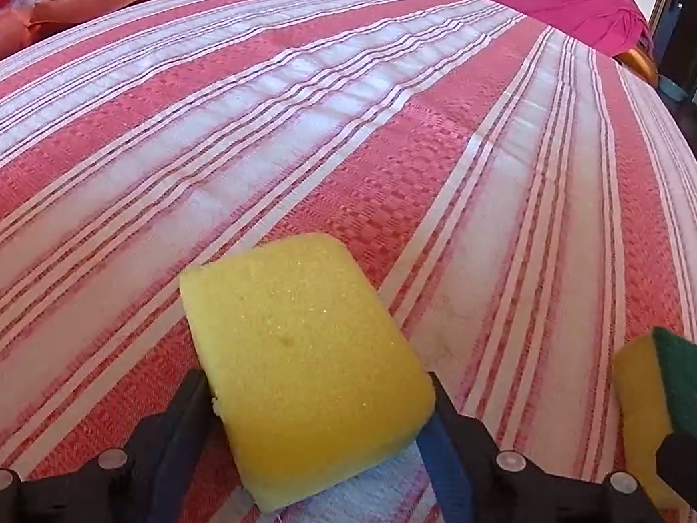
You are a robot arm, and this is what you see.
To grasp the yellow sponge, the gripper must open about 5.0 cm.
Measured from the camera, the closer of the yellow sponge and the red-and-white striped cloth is the yellow sponge.
